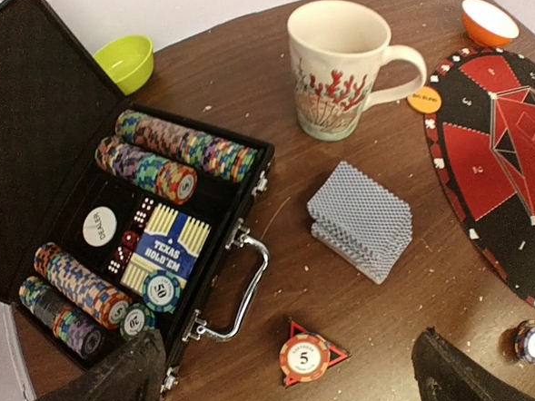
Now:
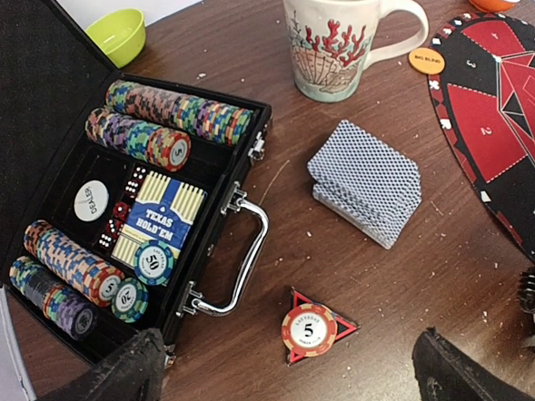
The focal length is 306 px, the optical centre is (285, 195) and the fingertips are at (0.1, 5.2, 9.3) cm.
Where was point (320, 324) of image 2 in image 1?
[314, 352]
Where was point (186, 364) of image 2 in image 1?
[189, 384]
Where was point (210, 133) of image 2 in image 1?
[216, 170]
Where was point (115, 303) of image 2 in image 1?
[124, 326]
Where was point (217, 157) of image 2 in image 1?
[222, 192]
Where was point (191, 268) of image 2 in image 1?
[197, 298]
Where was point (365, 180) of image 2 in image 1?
[360, 220]
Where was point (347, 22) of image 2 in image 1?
[349, 72]
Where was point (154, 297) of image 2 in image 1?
[162, 323]
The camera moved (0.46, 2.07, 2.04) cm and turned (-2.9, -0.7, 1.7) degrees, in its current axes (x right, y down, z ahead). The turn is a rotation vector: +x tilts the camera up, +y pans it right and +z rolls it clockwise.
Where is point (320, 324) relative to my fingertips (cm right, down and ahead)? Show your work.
Same point in image 1: (314, 352)
Lens distortion: too large to triangulate
Depth by eye: about 20.8 cm
Right of the camera: about 2.5 cm
Down from the camera: about 9.3 cm
From the fingertips = (right, down, depth) - fingertips = (2.5, 9.3, 20.8) - (0.1, 5.2, 9.3) = (2.4, 4.1, 11.5) cm
Would closing now pinch that exact spot? no
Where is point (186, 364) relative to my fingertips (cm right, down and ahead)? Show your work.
Same point in image 1: (189, 384)
Lens distortion: too large to triangulate
Depth by eye: about 23.5 cm
Right of the camera: about -8.8 cm
Down from the camera: about 15.1 cm
From the fingertips = (right, down, depth) - fingertips = (-8.8, 15.1, 23.5) - (0.1, 5.2, 9.3) = (-8.9, 9.9, 14.2) cm
Would closing now pinch that exact spot? no
